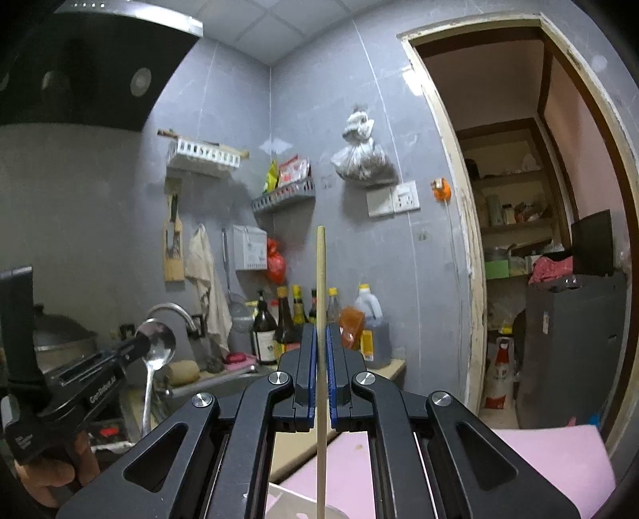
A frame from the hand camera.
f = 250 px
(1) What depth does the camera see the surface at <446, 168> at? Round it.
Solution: Maybe 62 cm.
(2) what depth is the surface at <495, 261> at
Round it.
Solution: I'd say 145 cm.
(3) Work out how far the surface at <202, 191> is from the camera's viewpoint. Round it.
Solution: 80 cm or so.
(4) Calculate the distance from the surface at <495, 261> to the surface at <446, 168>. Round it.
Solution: Around 125 cm.
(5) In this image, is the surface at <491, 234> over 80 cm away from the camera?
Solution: Yes.
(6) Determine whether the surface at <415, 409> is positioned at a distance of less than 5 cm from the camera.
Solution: No.
